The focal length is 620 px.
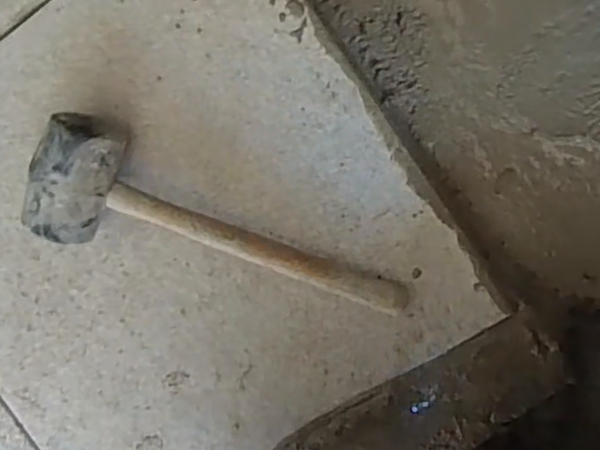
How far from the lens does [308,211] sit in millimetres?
479

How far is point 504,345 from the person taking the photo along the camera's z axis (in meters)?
0.495

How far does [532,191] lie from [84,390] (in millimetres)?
397

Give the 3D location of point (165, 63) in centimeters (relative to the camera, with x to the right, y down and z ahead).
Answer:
(-10.5, -12.5, 46.4)

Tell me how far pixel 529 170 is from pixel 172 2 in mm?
298

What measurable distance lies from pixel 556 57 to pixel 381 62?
0.416ft

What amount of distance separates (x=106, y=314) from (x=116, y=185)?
0.396ft

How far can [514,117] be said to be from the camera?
475 millimetres

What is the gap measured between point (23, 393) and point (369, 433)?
29.5 cm

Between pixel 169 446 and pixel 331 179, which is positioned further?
pixel 169 446

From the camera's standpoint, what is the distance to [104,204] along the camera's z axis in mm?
444

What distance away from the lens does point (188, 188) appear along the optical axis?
479 millimetres

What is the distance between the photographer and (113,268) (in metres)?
0.494

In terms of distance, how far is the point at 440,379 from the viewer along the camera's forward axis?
0.503m

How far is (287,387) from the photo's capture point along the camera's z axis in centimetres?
50.5

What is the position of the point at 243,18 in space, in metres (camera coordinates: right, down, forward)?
(-0.044, -0.155, 0.456)

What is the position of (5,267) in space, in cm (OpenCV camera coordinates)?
(-24.9, 3.6, 49.9)

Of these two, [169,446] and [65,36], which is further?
[169,446]

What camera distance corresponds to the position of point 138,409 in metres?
0.515

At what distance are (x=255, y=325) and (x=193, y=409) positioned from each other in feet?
0.297
